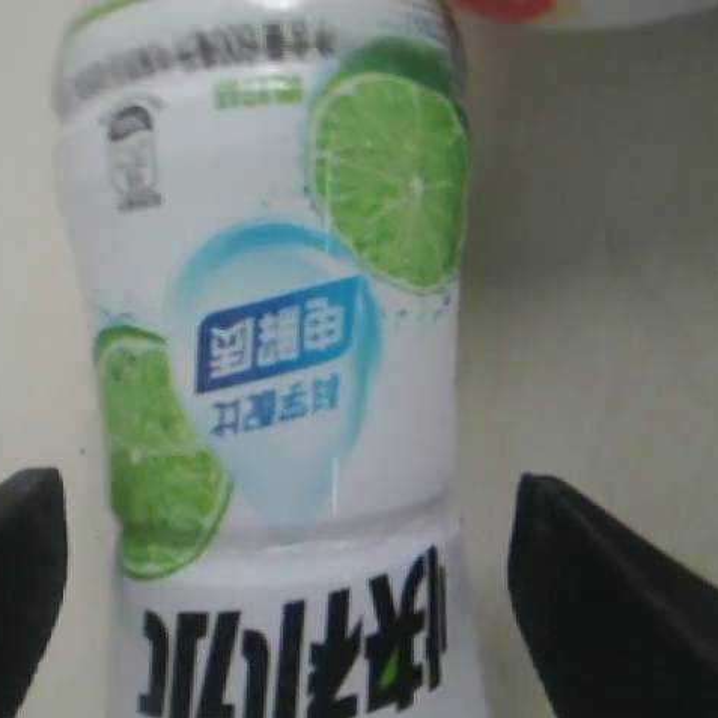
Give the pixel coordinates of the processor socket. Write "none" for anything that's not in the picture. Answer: none
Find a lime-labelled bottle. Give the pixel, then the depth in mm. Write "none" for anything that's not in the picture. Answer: <279, 346>, 99 millimeters
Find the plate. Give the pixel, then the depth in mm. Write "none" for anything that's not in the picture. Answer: none
